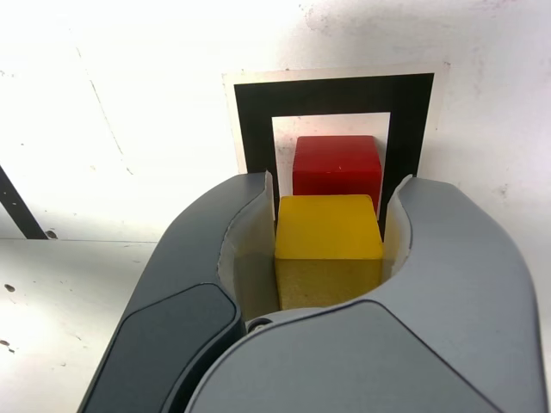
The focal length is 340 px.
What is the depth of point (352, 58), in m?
0.158
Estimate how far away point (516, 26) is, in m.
0.143
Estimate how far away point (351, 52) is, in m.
0.157
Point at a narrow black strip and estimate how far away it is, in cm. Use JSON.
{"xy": [14, 204], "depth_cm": 24.5}
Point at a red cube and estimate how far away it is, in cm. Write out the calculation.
Pixel: (331, 165)
Opposite edges: (293, 161), (381, 174)
Size in pixels = √((381 − 293)² + (174 − 161)²) = 89 px
True size ≈ 4.1 cm
Depth = focal length × true size ÷ size in pixels = 340 × 4.1 ÷ 89 = 15.7 cm
